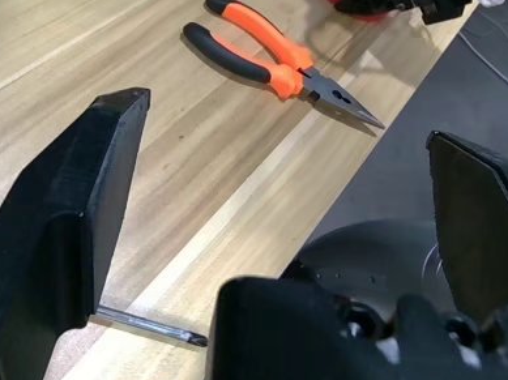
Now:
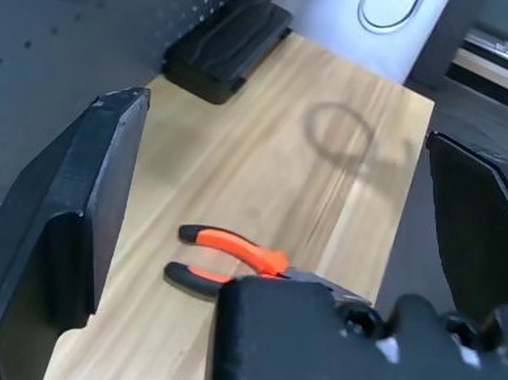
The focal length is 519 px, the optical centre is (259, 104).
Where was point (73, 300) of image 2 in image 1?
on the gripper
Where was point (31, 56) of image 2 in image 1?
out of view
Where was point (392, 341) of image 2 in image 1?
on the gripper
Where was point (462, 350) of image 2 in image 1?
on the gripper
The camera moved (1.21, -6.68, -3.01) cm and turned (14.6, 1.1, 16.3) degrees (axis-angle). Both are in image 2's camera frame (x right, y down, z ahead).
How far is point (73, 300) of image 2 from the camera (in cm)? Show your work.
In image 1: it moves with the camera, so can't triangulate
Estimated depth ≈ 8.5 cm
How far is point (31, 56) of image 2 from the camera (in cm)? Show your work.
In image 1: out of view, so can't triangulate
Estimated depth ≈ 33.0 cm
